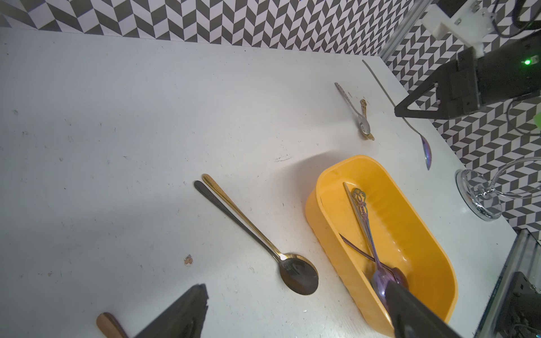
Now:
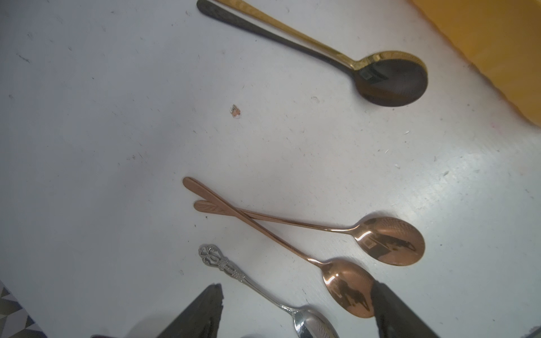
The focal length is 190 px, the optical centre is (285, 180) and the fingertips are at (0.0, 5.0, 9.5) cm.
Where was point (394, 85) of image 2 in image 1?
[301, 279]
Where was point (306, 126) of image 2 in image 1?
[240, 288]
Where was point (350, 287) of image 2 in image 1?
out of view
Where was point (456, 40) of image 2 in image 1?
[333, 263]
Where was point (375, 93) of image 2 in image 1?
[290, 281]
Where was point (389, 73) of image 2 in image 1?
[300, 271]
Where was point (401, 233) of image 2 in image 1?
out of view
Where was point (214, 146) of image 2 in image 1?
[154, 285]
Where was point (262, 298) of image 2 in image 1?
out of view
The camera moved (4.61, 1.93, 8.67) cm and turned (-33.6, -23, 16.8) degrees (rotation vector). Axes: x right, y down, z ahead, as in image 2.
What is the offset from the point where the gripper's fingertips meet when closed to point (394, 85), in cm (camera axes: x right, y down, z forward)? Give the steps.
Same point in image 1: (301, 279)
Lens distortion: small, but non-square pixels can throw off triangulation
Estimated depth ~ 15.6 cm
Right of the camera ~ 8.9 cm
Down from the camera ~ -7.4 cm
From the fingertips = (right, down, depth) - fingertips = (8.9, -7.4, 15.6) - (0.0, 5.0, 9.5) = (8.9, -12.4, 6.1) cm
Would closing now pinch that exact spot? no
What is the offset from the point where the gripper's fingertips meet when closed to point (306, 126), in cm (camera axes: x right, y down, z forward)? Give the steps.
Same point in image 1: (240, 288)
Lens distortion: small, but non-square pixels can throw off triangulation
Estimated depth ~ 18.0 cm
Right of the camera ~ 2.0 cm
Down from the camera ~ -4.9 cm
From the fingertips = (right, down, depth) - fingertips = (2.0, -4.9, 18.0) - (0.0, 5.0, 9.5) = (2.0, -9.9, 8.5) cm
Would closing now pinch that exact spot? no
